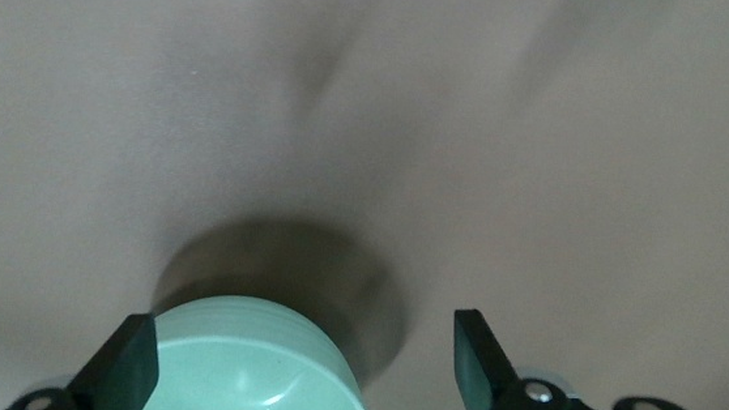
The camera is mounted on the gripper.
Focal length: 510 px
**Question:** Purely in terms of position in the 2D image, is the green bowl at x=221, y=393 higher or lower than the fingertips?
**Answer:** Lower

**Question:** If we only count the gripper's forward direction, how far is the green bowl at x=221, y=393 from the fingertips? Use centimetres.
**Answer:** 8.3 centimetres

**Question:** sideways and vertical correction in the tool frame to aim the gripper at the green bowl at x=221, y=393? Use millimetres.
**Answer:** Left: 49 millimetres, then down: 82 millimetres

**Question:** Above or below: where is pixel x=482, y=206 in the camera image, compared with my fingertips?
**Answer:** Above

